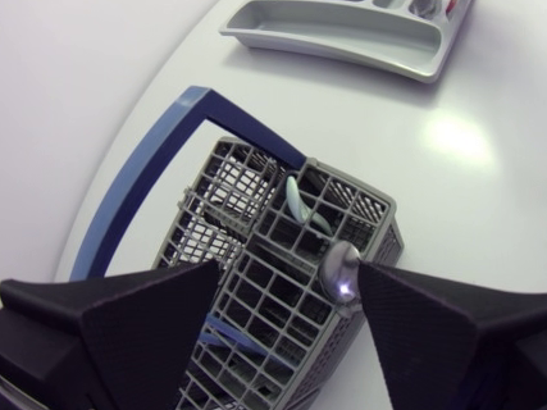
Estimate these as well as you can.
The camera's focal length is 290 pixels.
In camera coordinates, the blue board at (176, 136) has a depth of 10.9 centimetres.
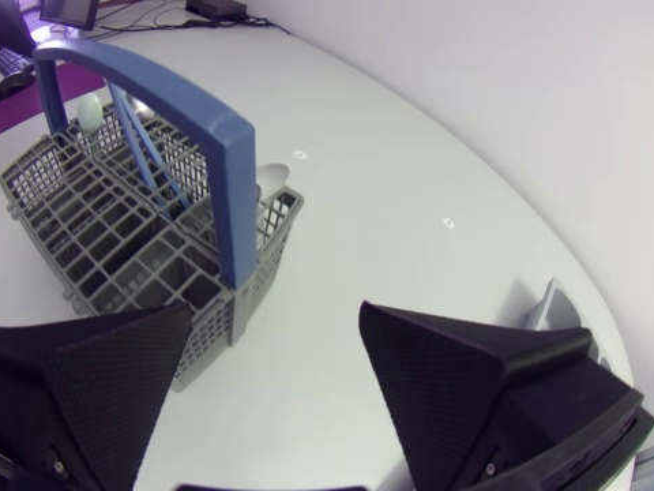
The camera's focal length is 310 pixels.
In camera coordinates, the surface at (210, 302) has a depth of 15.3 centimetres.
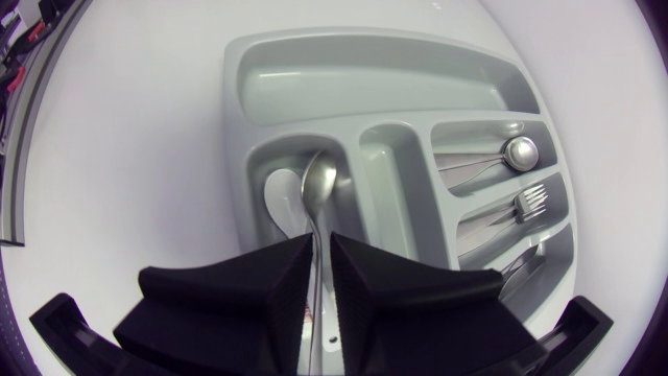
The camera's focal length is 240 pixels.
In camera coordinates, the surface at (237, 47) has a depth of 14.7 centimetres.
